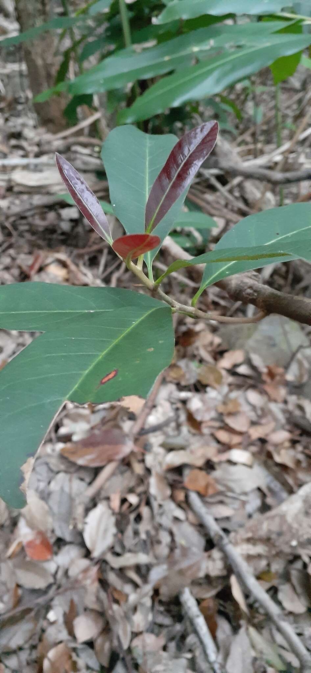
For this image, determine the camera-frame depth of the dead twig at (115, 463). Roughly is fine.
approximately 50 centimeters
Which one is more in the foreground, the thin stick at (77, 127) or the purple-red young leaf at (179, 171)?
the purple-red young leaf
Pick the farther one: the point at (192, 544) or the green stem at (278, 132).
the green stem at (278, 132)
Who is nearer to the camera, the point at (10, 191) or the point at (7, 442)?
the point at (7, 442)
